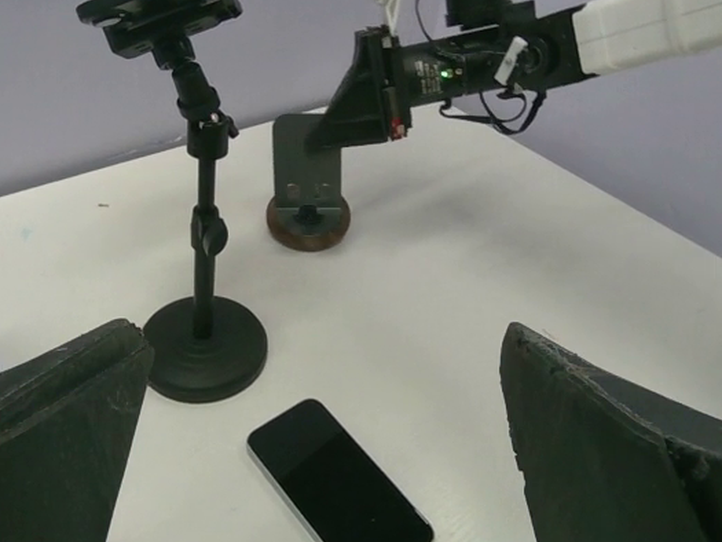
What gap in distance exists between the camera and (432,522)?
437 millimetres

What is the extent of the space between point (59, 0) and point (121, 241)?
25.0cm

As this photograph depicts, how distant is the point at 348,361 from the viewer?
538 mm

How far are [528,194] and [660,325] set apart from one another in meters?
0.240

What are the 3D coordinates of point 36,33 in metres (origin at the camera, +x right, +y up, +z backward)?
(-0.330, 0.241, -0.587)

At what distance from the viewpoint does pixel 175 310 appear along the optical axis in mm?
529

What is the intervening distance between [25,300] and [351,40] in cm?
58.3

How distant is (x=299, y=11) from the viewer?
78.7 cm

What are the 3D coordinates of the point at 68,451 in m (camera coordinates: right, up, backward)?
(-0.053, -0.033, -0.105)

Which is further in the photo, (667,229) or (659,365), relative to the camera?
(667,229)

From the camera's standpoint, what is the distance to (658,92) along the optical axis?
0.770 meters

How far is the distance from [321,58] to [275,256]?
37.7cm

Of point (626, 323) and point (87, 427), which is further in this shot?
point (626, 323)

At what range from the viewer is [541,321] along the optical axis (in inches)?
24.19

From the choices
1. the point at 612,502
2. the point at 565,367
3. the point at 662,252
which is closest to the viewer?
the point at 612,502

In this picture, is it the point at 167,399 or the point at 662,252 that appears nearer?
the point at 167,399

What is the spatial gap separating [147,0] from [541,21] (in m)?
0.301

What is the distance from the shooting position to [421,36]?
89.1 cm

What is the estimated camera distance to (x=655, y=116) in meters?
0.781

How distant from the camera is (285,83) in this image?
2.771ft

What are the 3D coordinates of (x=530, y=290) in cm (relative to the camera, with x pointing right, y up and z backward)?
(18.1, -2.1, -64.7)

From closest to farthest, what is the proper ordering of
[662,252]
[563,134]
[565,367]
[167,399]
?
[565,367] → [167,399] → [662,252] → [563,134]

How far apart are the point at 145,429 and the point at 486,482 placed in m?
0.268
